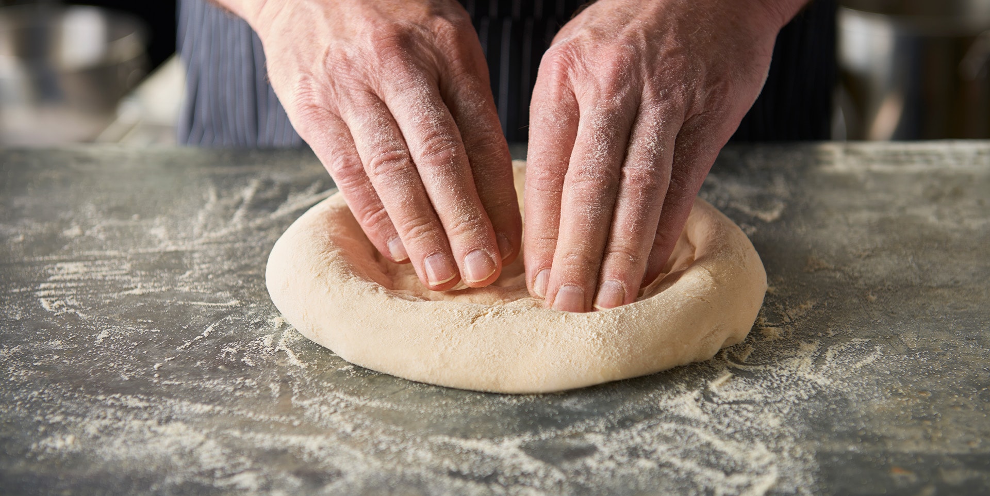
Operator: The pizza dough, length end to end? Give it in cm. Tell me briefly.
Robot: Approximately 20.0 cm.
